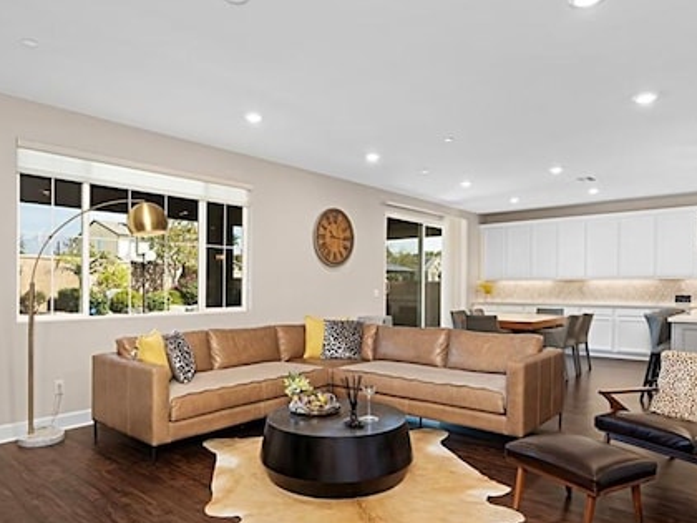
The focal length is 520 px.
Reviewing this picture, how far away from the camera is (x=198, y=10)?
3077 mm

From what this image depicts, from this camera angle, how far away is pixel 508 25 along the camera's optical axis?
10.8ft

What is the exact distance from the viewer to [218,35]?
337cm

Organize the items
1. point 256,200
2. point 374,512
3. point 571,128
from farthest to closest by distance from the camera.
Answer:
1. point 256,200
2. point 571,128
3. point 374,512

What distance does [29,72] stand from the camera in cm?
389

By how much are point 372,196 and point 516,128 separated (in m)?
3.16

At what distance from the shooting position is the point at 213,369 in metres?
4.85

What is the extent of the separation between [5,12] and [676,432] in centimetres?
465

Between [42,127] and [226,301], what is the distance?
2.57m

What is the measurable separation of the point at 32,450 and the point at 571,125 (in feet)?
18.2

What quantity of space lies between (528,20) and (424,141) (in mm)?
2576

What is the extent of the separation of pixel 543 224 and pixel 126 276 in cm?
784

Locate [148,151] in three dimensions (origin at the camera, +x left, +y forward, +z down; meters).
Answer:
(2.04, 5.32, -1.10)

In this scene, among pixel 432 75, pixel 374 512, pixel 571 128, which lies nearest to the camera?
pixel 374 512

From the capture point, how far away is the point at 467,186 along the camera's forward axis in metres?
8.17

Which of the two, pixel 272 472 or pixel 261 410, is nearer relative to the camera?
pixel 272 472

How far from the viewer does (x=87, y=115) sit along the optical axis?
15.9 feet

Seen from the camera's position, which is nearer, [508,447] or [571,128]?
[508,447]

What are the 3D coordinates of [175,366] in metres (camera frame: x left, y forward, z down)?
(1.44, 4.22, 0.87)

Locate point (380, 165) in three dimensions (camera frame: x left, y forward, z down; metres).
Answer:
(-0.41, 6.86, -1.22)

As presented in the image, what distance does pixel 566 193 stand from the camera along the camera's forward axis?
28.8ft

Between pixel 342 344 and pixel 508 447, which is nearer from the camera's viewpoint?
pixel 508 447

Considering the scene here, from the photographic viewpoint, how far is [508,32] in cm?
337
